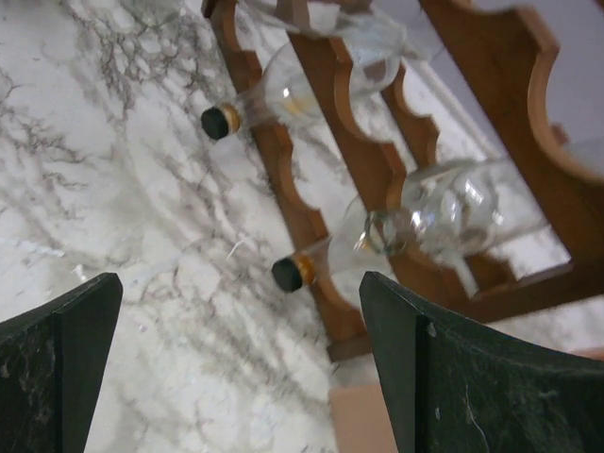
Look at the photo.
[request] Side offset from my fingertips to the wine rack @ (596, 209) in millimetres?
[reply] 148 mm to the right or so.
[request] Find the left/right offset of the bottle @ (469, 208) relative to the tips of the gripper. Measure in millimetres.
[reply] For the bottle @ (469, 208): 144 mm to the right.
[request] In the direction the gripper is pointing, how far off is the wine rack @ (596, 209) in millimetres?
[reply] 33 mm more.
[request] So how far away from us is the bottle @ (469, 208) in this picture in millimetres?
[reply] About 265 mm.
